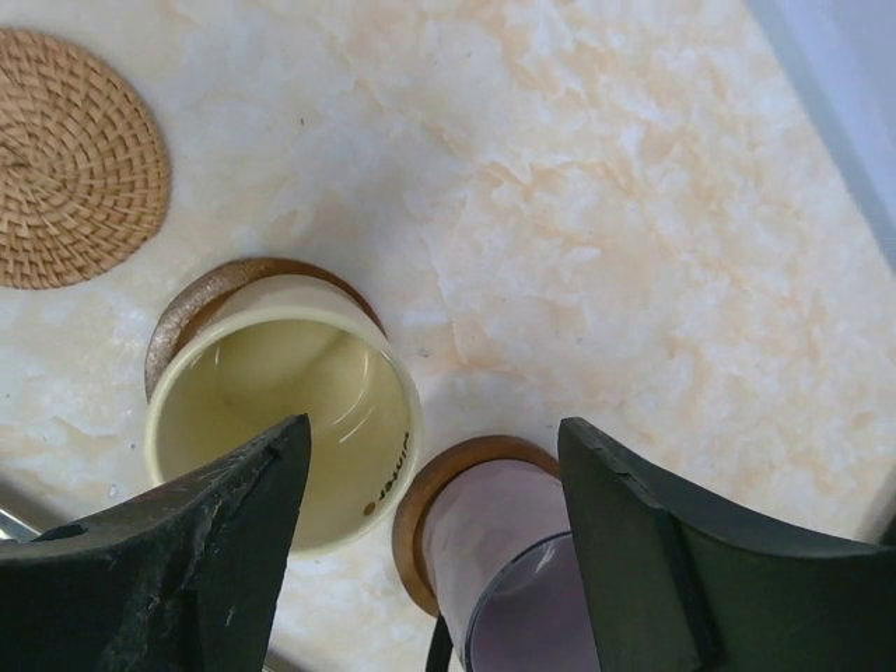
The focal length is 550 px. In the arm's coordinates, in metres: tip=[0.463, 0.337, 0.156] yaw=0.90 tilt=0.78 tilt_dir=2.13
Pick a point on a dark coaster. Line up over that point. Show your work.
Dark coaster: pixel (212, 300)
Where the gripper would land: (409, 392)
Offset right in the picture ≈ -0.063 m
Offset up in the picture ≈ 0.024 m
Picture right, in the arm's axes = (cos(yaw), sin(yaw)) = (cos(0.90), sin(0.90)) = (0.622, 0.783)
Picture up, in the arm's axes = (-sin(yaw), cos(yaw)) = (-0.783, 0.622)
Move = offset right · picture right + offset up · picture up = -0.063 · (0.622, 0.783) + 0.024 · (-0.783, 0.622) = (-0.058, -0.034) m
Target = tip + move = (0.463, 0.337) + (-0.058, -0.034) = (0.405, 0.303) m
Length of the move = √((-0.058)² + (-0.034)²) = 0.067 m
Already lined up (within 0.02 m)? 0.067 ≥ 0.02, so no
